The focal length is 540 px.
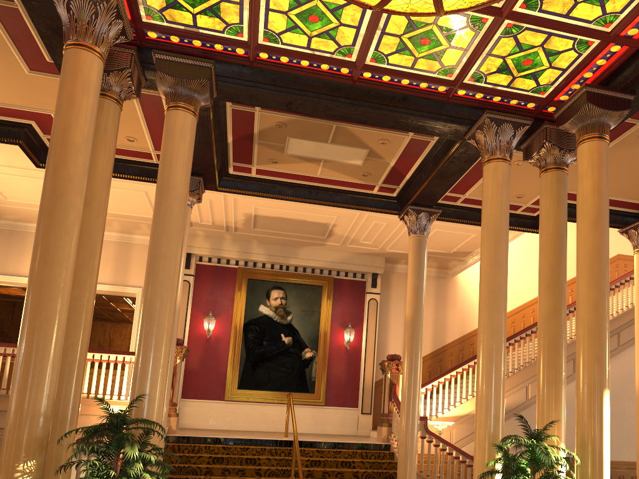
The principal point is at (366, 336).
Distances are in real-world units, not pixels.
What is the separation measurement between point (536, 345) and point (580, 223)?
352 inches

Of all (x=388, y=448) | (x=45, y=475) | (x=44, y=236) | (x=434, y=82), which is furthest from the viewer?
(x=388, y=448)

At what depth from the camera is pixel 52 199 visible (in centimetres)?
490

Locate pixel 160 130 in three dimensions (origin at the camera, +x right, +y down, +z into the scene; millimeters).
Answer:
(-3145, -3153, 8321)

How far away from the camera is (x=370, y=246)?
45.3ft

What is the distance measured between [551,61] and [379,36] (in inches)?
79.9

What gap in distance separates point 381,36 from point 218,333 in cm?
928

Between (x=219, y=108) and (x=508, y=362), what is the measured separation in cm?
961

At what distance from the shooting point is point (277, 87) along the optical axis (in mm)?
6657

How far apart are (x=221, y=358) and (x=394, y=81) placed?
29.0 feet

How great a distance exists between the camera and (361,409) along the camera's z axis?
14245 mm

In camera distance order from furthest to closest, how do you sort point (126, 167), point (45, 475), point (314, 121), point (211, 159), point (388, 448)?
point (388, 448) > point (126, 167) > point (211, 159) > point (314, 121) > point (45, 475)

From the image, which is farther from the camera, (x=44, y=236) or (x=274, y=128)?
(x=274, y=128)

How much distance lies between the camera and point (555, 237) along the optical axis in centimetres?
697

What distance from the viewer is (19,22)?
20.0 feet

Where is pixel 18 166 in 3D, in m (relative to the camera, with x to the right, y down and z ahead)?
(-6.47, -3.16, 10.13)

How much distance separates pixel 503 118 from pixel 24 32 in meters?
5.78

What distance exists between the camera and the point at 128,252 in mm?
13809

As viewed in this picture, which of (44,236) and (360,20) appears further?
(360,20)

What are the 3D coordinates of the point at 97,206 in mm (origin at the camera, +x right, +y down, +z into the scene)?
(-2854, -1386, 5811)

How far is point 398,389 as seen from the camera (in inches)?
424

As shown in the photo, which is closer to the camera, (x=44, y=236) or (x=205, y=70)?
(x=44, y=236)

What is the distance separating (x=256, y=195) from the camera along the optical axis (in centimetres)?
991
